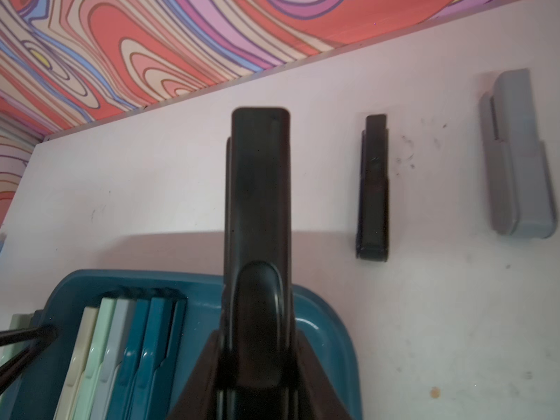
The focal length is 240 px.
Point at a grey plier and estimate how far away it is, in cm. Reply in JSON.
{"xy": [518, 155], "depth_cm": 19.6}
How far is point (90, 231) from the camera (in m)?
0.40
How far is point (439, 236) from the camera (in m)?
0.22
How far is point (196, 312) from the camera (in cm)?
27.8
